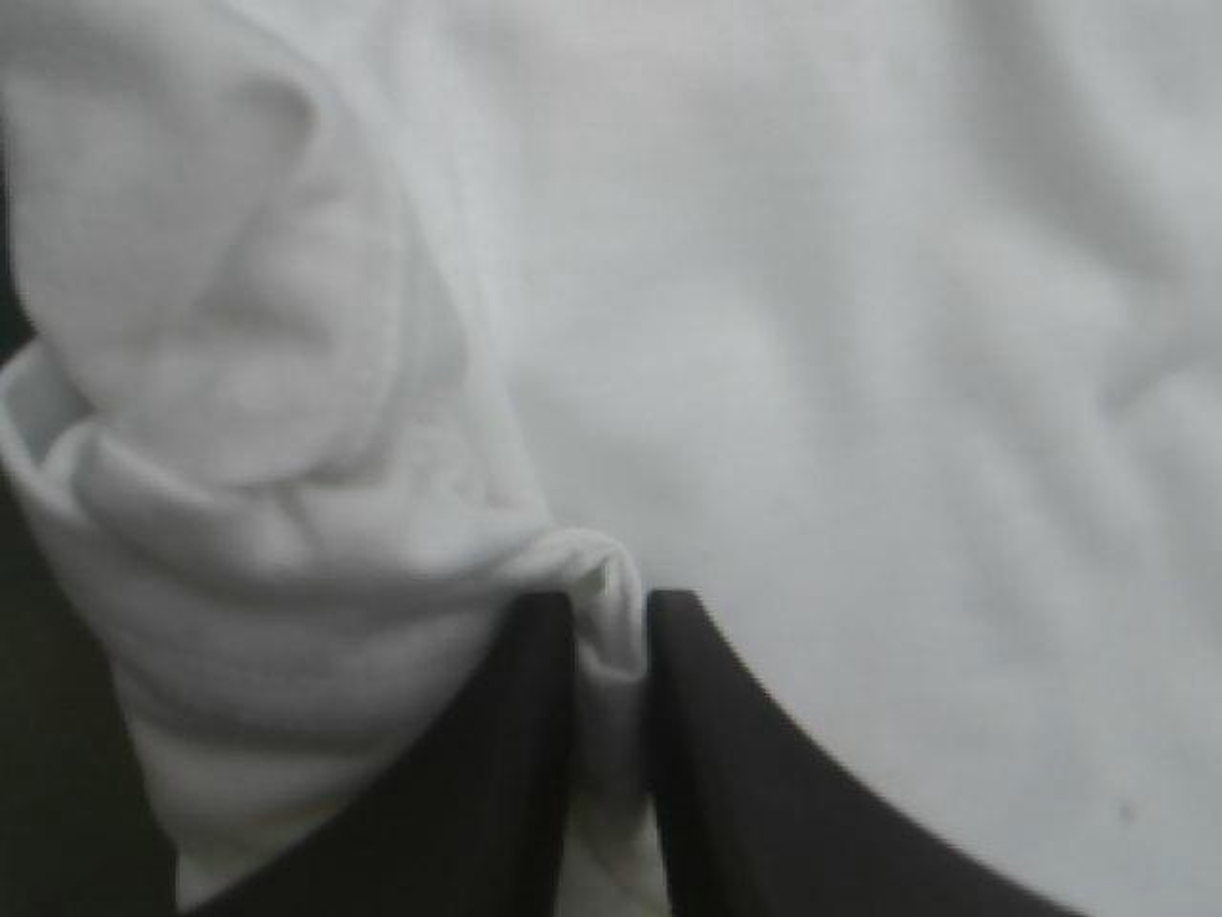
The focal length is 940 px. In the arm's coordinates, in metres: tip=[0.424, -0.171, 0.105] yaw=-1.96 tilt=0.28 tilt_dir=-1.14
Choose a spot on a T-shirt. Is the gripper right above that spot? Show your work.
T-shirt: at (820, 325)
Spot straight below the gripper: (615, 659)
Offset right in the picture ≈ 0.033 m
Offset up in the picture ≈ 0.040 m
Picture right, in the arm's axes = (cos(yaw), sin(yaw)) = (cos(-1.96), sin(-1.96)) = (-0.379, -0.925)
Picture up, in the arm's axes = (-sin(yaw), cos(yaw)) = (0.925, -0.379)
Move = offset right × picture right + offset up × picture up = 0.033 × (-0.379, -0.925) + 0.040 × (0.925, -0.379) = (0.024, -0.046) m
Target = tip + move = (0.424, -0.171) + (0.024, -0.046) = (0.448, -0.217) m
Distance to move = √(0.024² + (-0.046)²) = 0.052 m
Lined up (within 0.02 m)? 0.052 ≥ 0.02, so no
